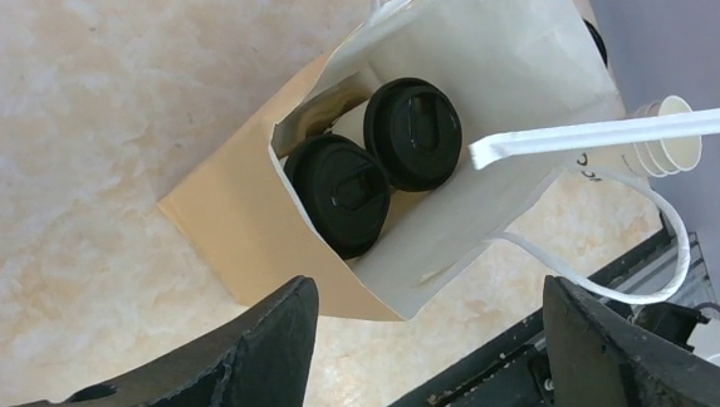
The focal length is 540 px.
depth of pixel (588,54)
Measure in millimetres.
about 335 millimetres
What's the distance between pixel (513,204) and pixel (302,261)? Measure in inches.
about 4.8 inches
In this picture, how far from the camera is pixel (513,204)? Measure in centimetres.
about 30.0 centimetres
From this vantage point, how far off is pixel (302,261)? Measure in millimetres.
about 281 millimetres
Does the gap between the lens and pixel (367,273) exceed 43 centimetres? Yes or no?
no
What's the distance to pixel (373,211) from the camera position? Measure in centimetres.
about 38.8 centimetres
